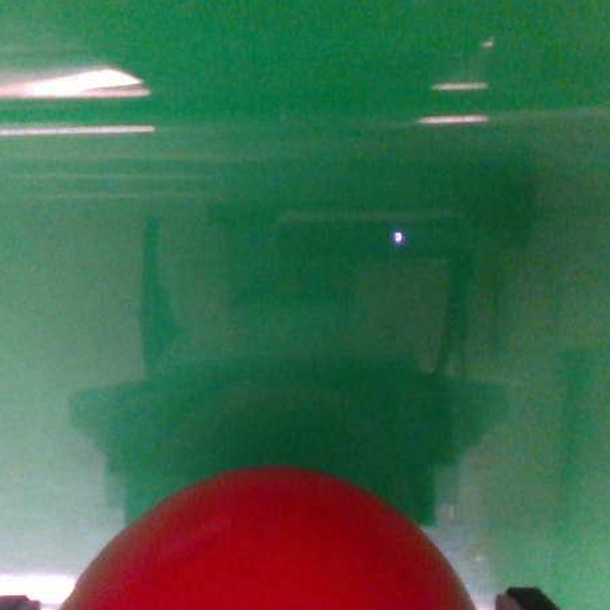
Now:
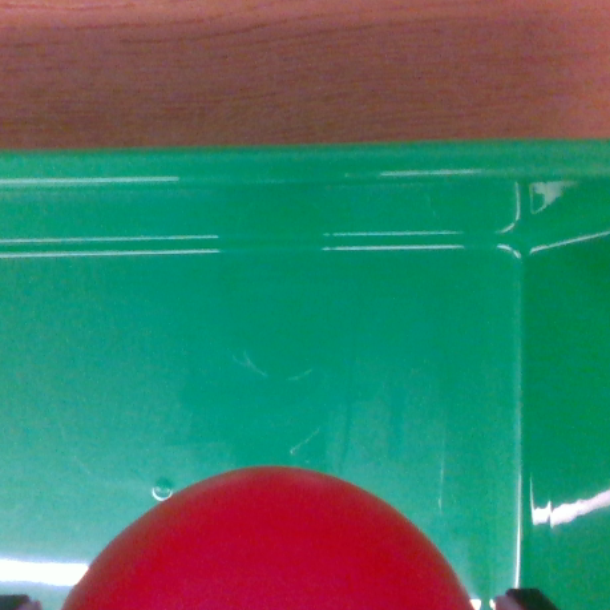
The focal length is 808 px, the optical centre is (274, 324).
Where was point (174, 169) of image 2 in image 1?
out of view
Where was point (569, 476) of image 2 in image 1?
out of view
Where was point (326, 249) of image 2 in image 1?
[403, 123]
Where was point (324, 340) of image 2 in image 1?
[397, 331]
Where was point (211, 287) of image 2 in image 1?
[146, 212]
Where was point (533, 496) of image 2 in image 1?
out of view
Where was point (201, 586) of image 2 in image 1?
moved
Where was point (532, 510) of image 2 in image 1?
out of view
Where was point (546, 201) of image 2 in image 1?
out of view
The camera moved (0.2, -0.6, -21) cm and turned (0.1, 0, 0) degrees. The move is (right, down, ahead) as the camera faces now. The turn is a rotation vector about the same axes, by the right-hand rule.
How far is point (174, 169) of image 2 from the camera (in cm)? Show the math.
Match in image 1: out of view, so can't triangulate
Depth by eye ~ 25.2 cm
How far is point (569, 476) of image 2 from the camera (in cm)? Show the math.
Match in image 1: out of view, so can't triangulate
Depth by eye ~ 35.0 cm
